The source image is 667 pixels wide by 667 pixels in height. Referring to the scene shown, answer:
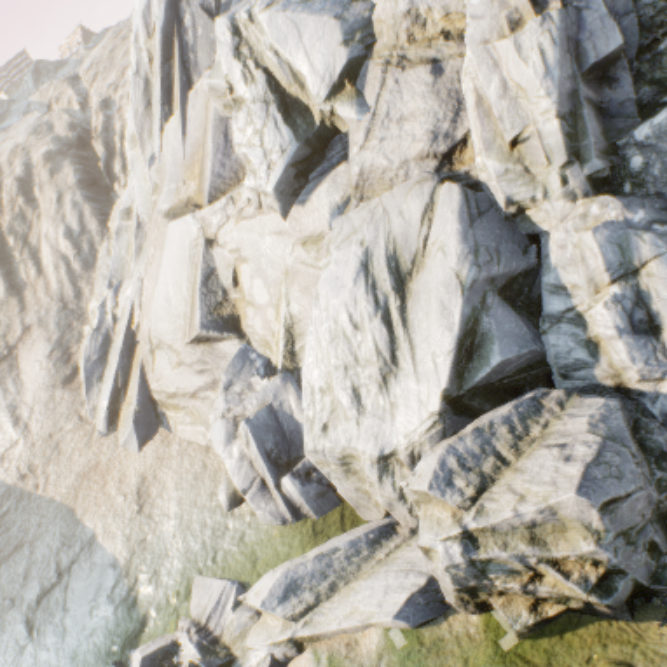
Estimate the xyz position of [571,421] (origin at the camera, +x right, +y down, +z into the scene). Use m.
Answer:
(3.37, 1.30, 7.94)

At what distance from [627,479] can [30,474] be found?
21.4 metres

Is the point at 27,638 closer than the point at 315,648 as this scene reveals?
No

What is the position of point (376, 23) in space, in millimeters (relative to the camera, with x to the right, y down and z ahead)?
(885, -6548, 13149)

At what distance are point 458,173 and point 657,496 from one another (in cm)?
698

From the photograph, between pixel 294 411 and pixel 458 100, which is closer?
pixel 458 100

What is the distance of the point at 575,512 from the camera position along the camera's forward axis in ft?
22.4

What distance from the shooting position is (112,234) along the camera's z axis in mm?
27044

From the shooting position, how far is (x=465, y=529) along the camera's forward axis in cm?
773

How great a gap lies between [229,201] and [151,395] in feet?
25.1

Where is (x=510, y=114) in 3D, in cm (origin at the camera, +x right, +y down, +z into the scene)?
(283, -343, 966)

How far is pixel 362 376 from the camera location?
1104cm

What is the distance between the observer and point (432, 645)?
336 inches

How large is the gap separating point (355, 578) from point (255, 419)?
16.5 ft

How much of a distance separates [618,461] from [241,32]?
1373 cm

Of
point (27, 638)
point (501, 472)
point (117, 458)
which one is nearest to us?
point (501, 472)

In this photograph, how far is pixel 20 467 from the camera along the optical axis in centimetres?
2167

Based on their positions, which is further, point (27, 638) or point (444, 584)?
point (27, 638)

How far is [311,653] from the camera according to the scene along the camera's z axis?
382 inches

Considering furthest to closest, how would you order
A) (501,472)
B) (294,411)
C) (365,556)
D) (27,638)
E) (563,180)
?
(27,638)
(294,411)
(365,556)
(563,180)
(501,472)

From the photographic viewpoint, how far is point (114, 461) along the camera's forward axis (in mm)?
19230

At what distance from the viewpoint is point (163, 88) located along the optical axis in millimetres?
20369

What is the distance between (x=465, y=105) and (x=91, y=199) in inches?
938
